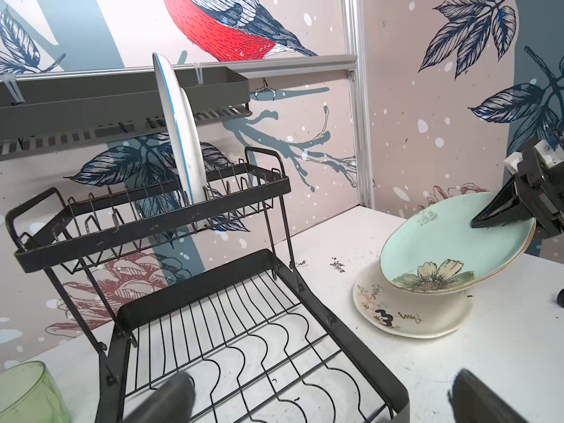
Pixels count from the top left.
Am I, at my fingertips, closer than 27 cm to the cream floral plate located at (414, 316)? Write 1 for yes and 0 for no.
0
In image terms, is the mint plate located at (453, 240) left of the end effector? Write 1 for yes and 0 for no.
0
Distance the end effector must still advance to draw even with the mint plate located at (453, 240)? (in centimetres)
27.5 cm
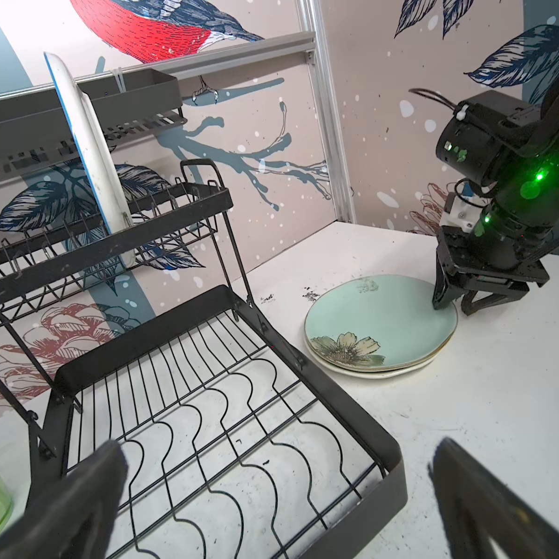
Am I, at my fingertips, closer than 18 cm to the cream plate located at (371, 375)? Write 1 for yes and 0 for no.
0
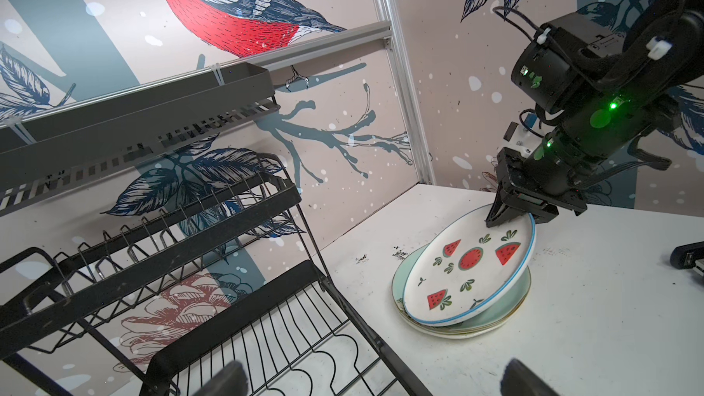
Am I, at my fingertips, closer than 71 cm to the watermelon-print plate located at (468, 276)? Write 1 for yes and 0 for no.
1
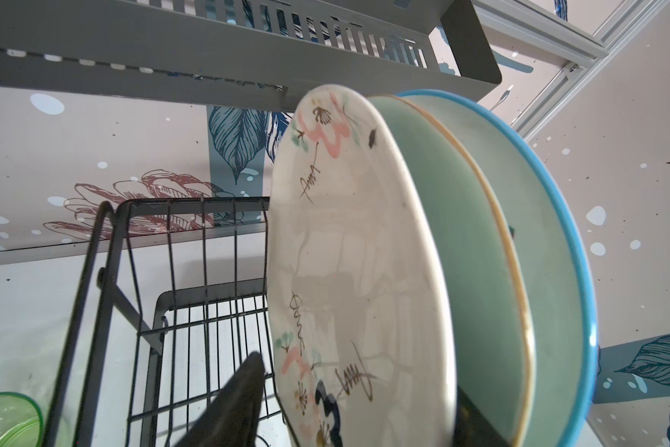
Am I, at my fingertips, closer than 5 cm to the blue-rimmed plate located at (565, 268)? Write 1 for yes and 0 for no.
0
